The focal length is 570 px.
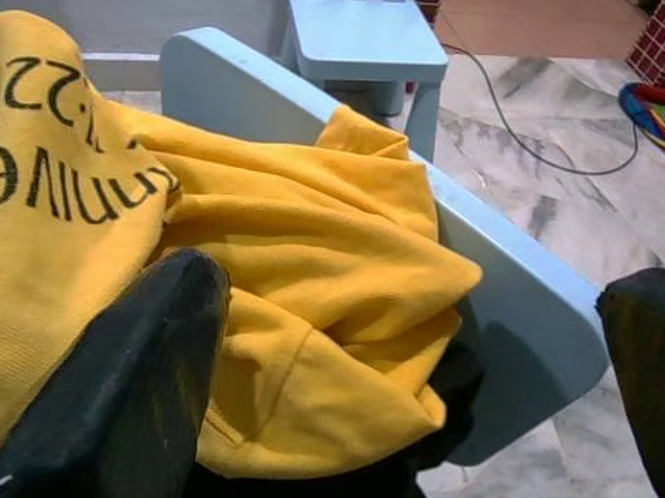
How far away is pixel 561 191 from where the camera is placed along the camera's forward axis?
131.8 centimetres

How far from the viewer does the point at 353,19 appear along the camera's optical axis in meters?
1.146

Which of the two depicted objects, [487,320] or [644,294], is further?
[487,320]

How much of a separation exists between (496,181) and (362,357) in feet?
3.748

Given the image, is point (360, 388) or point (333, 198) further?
point (333, 198)

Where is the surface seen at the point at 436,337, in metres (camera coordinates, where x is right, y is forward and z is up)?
(0.045, 0.244, -0.038)

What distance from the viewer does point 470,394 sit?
27.4 centimetres

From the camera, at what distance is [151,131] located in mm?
267

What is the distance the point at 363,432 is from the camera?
218 millimetres

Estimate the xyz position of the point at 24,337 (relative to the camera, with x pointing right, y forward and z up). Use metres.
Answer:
(-0.089, 0.170, -0.026)

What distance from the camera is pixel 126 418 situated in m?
0.063

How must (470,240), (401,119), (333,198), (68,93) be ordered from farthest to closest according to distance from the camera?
1. (401,119)
2. (470,240)
3. (333,198)
4. (68,93)

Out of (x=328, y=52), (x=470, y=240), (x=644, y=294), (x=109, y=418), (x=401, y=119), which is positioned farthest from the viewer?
(x=401, y=119)

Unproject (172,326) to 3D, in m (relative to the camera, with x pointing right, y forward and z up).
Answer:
(-0.021, 0.076, -0.010)

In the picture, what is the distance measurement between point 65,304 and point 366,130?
7.79 inches

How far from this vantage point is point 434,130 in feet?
3.844

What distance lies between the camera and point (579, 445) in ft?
3.041

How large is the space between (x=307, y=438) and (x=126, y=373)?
166 millimetres

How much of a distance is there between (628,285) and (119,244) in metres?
0.172

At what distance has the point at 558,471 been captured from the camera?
2.943ft

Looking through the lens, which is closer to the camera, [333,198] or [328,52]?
[333,198]

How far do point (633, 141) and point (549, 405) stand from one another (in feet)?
4.629

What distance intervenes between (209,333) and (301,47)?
1.031 metres
